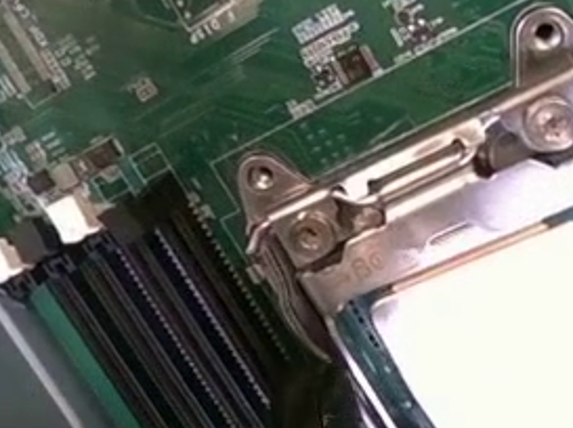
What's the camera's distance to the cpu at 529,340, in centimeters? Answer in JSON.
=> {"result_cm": 15.0}
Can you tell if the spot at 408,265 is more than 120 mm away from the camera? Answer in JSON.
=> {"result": true}
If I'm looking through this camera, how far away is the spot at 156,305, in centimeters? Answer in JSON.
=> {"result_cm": 17.1}
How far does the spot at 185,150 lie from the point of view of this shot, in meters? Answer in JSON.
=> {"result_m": 0.160}
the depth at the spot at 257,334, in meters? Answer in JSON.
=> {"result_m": 0.168}
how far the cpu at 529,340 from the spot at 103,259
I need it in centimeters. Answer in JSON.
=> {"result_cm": 8.3}
